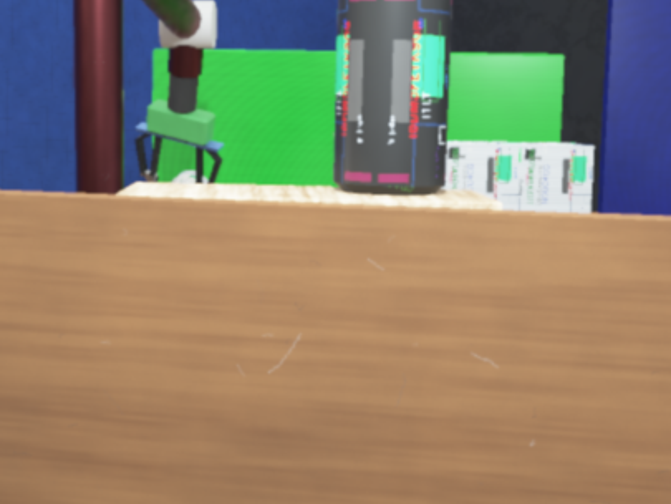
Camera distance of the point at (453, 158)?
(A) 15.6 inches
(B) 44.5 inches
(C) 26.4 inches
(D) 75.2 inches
(B)

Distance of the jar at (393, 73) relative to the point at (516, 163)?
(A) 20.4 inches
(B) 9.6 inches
(A)

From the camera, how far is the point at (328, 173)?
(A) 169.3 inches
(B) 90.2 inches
(B)

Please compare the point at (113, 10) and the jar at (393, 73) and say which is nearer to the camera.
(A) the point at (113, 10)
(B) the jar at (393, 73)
(B)

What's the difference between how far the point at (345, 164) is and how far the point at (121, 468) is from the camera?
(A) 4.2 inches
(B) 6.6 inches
(B)

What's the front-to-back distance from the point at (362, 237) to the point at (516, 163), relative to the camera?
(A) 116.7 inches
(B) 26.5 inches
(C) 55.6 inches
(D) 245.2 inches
(B)

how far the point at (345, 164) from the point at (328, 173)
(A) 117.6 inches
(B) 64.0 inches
(B)

